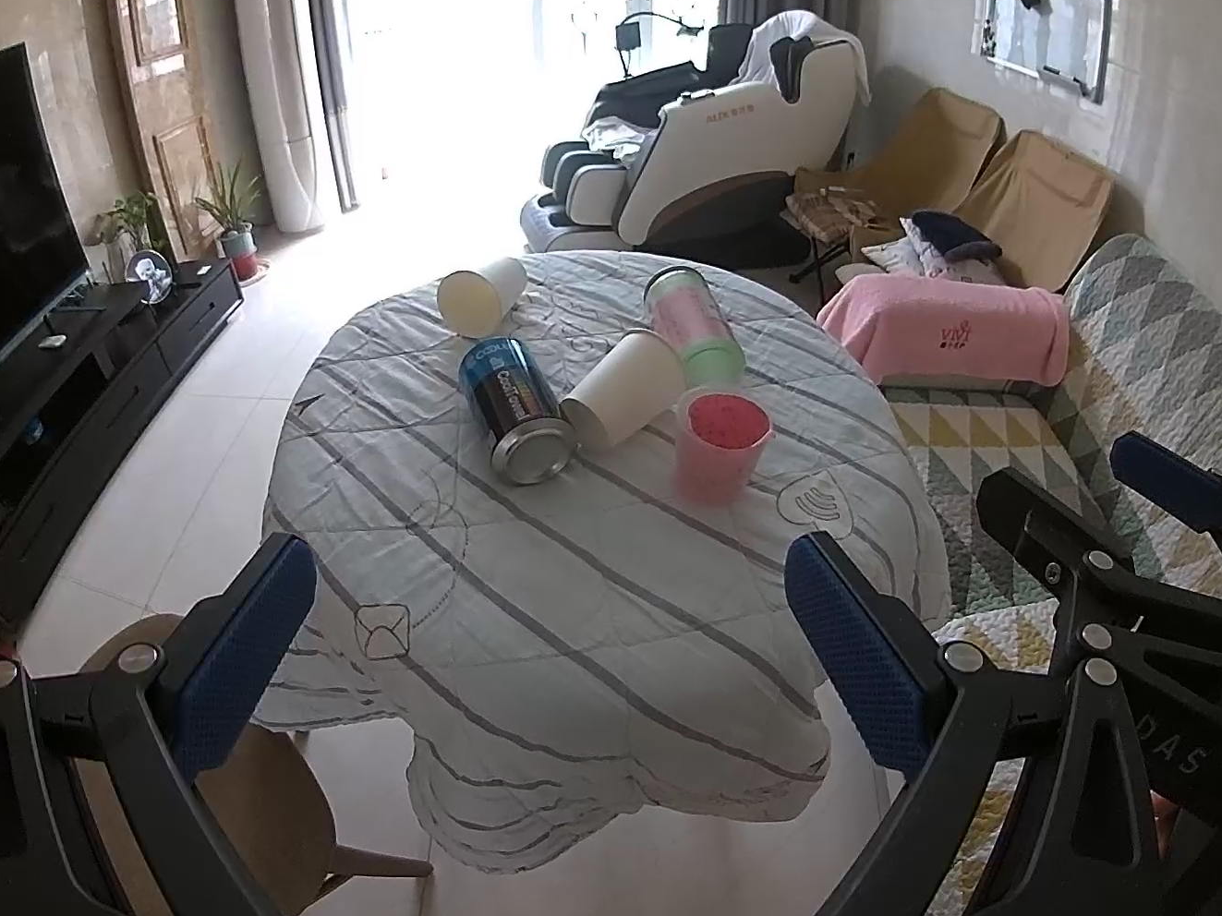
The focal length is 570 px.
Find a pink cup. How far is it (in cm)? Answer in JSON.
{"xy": [725, 425], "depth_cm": 40.1}
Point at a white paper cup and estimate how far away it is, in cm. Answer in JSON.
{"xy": [638, 379], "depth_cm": 42.9}
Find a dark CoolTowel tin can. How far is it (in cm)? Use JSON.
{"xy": [504, 387], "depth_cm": 41.5}
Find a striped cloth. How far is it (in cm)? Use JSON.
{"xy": [586, 645], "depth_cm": 31.0}
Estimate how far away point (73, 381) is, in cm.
126.7
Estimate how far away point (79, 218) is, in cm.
145.8
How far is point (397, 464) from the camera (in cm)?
43.2
